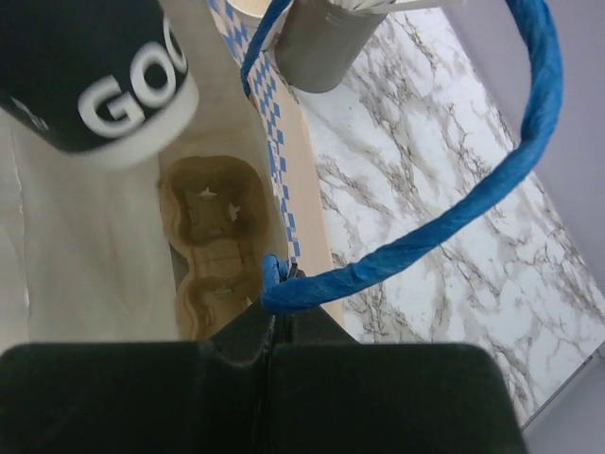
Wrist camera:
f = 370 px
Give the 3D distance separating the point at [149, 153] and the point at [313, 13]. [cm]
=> Around 32.8 cm, point to point.
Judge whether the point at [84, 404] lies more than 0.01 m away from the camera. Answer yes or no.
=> yes
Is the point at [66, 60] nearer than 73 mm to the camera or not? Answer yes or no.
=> no
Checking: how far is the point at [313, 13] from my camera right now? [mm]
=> 396 mm from the camera.
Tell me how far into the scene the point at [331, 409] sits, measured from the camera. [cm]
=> About 3.1 cm.
